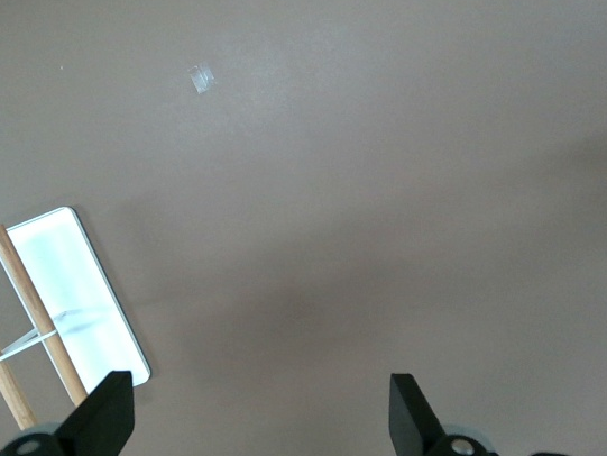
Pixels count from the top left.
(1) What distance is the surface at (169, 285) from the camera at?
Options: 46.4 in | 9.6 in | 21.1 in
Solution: 21.1 in
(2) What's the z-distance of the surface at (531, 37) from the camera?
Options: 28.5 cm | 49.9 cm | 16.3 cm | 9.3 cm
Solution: 49.9 cm
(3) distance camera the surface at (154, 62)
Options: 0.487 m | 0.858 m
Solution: 0.487 m
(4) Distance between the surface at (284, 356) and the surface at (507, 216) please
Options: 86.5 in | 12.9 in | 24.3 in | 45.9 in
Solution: 12.9 in
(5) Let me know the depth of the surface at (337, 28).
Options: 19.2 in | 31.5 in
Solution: 19.2 in
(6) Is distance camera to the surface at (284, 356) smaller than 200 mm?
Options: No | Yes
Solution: No
